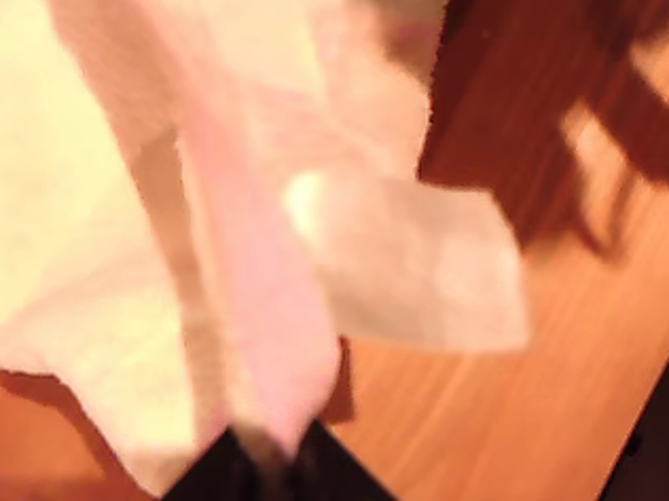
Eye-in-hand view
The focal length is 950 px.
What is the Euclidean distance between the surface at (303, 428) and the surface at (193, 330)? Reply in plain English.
About 6.9 centimeters.
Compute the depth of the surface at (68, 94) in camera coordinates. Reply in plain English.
About 24.6 centimeters.
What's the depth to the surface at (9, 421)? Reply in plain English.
Estimated at 26.7 centimeters.
